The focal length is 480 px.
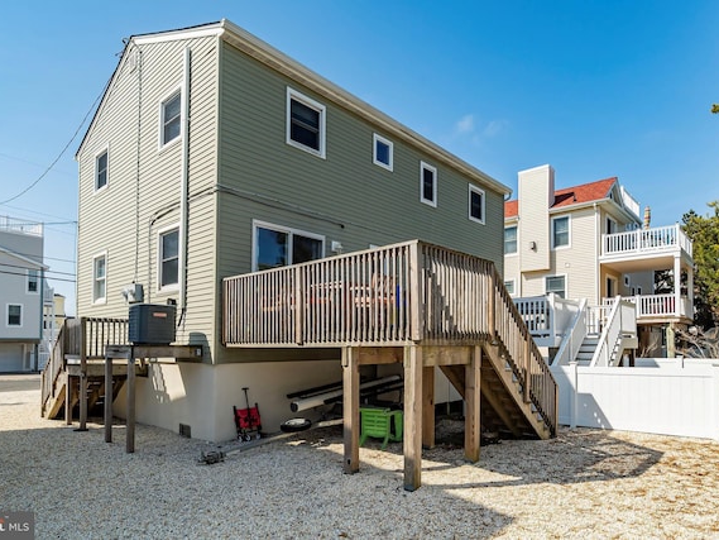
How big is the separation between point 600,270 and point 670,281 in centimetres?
981

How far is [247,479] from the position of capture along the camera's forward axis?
20.4 feet

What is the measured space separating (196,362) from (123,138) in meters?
6.79

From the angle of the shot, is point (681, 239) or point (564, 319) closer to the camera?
point (564, 319)

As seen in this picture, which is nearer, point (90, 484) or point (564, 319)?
point (90, 484)

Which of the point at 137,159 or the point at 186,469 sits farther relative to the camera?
the point at 137,159

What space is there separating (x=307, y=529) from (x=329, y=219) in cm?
723

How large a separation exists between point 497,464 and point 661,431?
4.29 meters

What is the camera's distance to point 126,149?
11991mm

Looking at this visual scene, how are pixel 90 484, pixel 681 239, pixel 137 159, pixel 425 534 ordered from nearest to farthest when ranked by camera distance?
pixel 425 534 → pixel 90 484 → pixel 137 159 → pixel 681 239

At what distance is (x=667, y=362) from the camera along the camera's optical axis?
13878 millimetres

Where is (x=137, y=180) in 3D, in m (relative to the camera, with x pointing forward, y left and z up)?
(11.35, 5.34, 2.15)

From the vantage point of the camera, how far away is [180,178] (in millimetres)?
9764

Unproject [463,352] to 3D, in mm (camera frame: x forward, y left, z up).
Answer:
(6981, -1506, -1195)

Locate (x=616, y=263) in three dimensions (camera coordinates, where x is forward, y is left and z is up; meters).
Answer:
(20.63, -10.97, 0.27)

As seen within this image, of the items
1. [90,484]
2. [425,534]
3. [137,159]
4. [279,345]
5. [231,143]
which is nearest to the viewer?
[425,534]

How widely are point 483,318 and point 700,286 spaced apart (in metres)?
23.2

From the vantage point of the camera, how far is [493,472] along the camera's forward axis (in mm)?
6432

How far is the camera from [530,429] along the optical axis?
8516mm

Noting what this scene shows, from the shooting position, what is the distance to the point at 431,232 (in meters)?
13.9

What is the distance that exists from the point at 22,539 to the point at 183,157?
7.05 m

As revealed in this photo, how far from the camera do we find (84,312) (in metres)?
13.3

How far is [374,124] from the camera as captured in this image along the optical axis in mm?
12219
